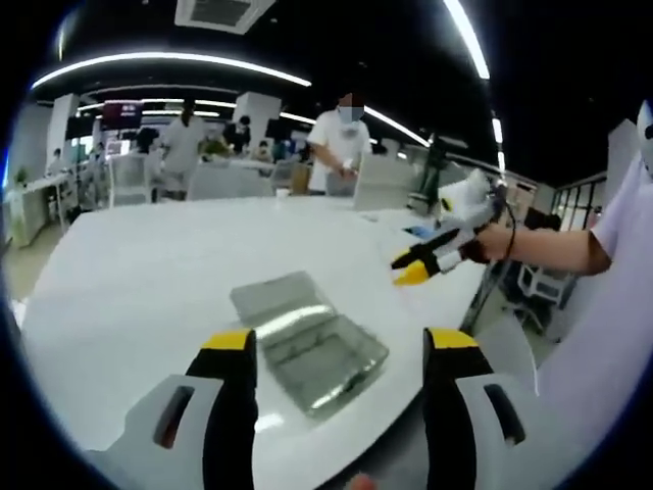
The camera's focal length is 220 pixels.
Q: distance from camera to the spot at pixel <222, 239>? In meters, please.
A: 0.646 meters
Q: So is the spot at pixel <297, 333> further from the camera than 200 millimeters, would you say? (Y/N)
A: Y
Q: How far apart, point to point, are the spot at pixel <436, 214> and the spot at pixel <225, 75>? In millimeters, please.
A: 5393 millimeters
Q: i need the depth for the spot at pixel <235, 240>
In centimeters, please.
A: 66.0 centimeters
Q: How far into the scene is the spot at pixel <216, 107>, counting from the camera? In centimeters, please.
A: 451.8 centimeters
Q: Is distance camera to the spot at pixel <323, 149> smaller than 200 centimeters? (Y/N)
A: Y
